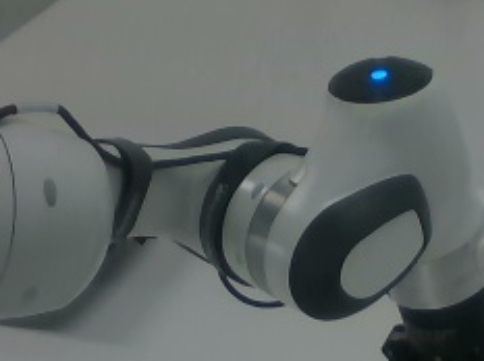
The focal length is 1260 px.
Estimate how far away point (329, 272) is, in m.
0.787
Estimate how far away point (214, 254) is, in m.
0.854
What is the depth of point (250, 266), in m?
0.822
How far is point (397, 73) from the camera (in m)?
0.816
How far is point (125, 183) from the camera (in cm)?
80.5
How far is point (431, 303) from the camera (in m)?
0.895
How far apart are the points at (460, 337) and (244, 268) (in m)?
0.188
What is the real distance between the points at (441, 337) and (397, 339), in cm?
8.6
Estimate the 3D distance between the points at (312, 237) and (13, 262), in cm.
22.0
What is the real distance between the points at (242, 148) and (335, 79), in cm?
8.2
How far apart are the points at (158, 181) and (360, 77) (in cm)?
14.8
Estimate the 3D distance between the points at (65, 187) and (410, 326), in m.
0.372
